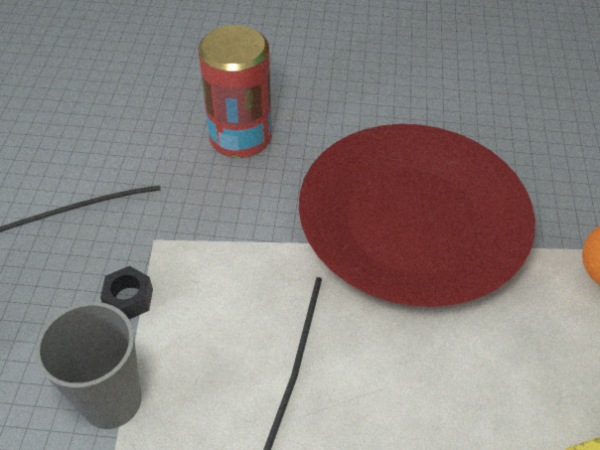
Is the plate at <416, 215> located more distant from the camera compared to the cup at <89, 357>? Write 1 for yes and 0 for no.
Answer: 1
Would you say the nut at <124, 282> lies more than 900 mm from where the camera is? Write 1 for yes and 0 for no.
Answer: 0
For this image, determine the depth of the spot at <419, 260>. Tell me briefly.
Answer: Looks like 655 mm.
How much more distant from the viewpoint is the spot at <597, 54> than the spot at <466, 142>? Tell me briefly.
Answer: The spot at <597, 54> is 127 mm farther back.
Seen from the camera, which is farther off, the spot at <239, 368> or the spot at <124, 138>? Tell me briefly.
Answer: That would be the spot at <124, 138>.
What distance separates the spot at <260, 105> from the camera? Tell me briefly.
Answer: It's roughly 691 mm from the lens.
Please report the distance between the lens and the spot at <487, 212>. Tell me briefly.
Answer: Close to 688 mm.
